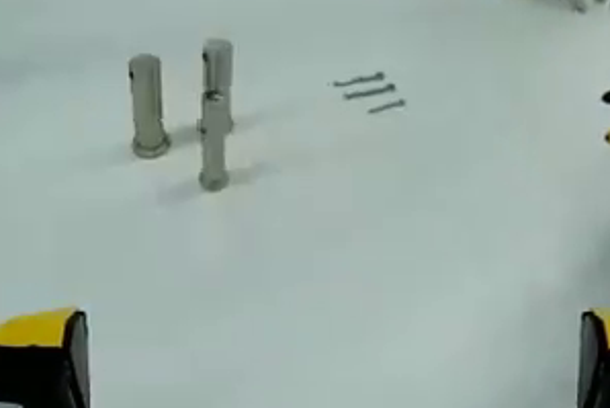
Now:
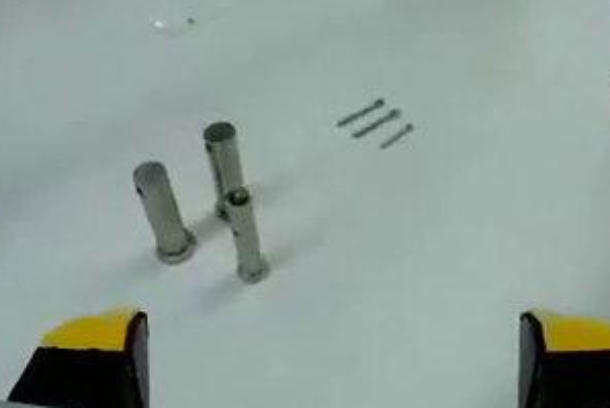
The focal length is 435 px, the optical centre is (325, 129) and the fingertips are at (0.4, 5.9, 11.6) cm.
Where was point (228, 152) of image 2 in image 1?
[222, 66]
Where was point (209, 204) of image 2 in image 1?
[194, 117]
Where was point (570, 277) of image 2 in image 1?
[532, 270]
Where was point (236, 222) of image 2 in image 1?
[206, 120]
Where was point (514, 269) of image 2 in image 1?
[474, 248]
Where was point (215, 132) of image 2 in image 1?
[215, 46]
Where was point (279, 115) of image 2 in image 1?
[282, 62]
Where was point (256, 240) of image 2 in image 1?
[223, 150]
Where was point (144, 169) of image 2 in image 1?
[140, 59]
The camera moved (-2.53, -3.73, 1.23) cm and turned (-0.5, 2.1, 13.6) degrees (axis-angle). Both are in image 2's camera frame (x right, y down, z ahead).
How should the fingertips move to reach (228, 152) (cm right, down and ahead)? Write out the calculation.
In image 1: (222, 66)
Lens distortion: small
Corrected for the turn = (222, 66) rotated by (0.5, -2.1, -13.6) degrees = (192, 90)
Disparity in y = 90 − 152 = -62 px
Pixels from centre = 90 − 129 = -39 px
Depth = (focal length × move down − pixels from centre × move ahead) ÷ disparity = (435 × (-3.73) − (-39) × 1.23) ÷ (-62) = (-1622.55 − (-47.97)) ÷ (-62) = -1574.58 ÷ (-62) = 25.4 cm
Right of the camera ≈ -5.8 cm
Down from the camera ≈ 1.3 cm
Offset = (right, down, depth) − fingertips = (-5.8, 1.3, 25.4) − (0.4, 5.9, 11.6) = (-6.2, -4.6, 13.8) cm
Is that point where the fingertips would close? no
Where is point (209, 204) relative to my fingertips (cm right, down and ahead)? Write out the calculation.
In image 1: (194, 117)
Lens distortion: small
Corrected for the turn = (194, 117) rotated by (0.5, -2.1, -13.6) degrees = (177, 146)
Disparity in y = 146 − 204 = -58 px
Pixels from centre = 146 − 129 = 17 px
Depth = (focal length × move down − pixels from centre × move ahead) ÷ disparity = (435 × (-3.73) − 17 × 1.23) ÷ (-58) = (-1622.55 − 20.91) ÷ (-58) = -1643.46 ÷ (-58) = 28.3 cm
Right of the camera ≈ -7.8 cm
Down from the camera ≈ 5.0 cm
Offset = (right, down, depth) − fingertips = (-7.8, 5.0, 28.3) − (0.4, 5.9, 11.6) = (-8.2, -0.9, 16.7) cm
Is that point where the fingertips would close? no
